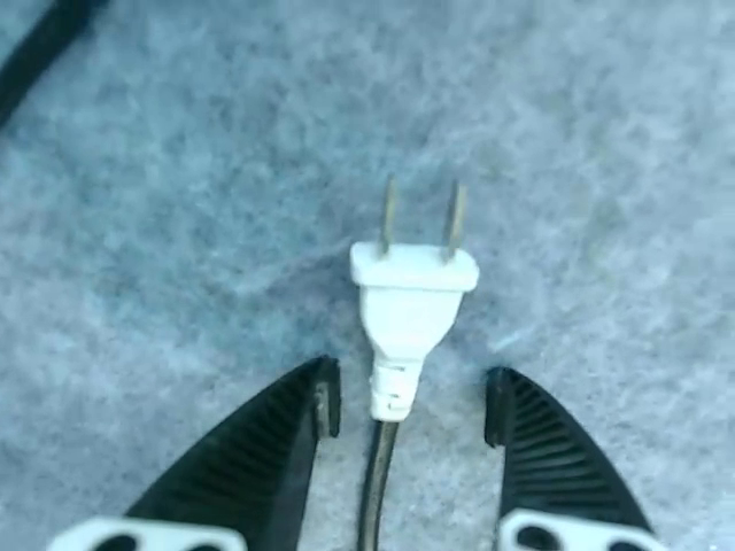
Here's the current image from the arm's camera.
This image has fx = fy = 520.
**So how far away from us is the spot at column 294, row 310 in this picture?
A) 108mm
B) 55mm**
A

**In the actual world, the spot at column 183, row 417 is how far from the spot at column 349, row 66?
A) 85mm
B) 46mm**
A

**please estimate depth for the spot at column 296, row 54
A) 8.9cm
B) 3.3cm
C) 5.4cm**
A

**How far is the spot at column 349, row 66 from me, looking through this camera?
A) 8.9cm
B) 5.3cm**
A

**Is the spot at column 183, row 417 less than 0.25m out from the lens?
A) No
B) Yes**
B

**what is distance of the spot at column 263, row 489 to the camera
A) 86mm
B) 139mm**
A

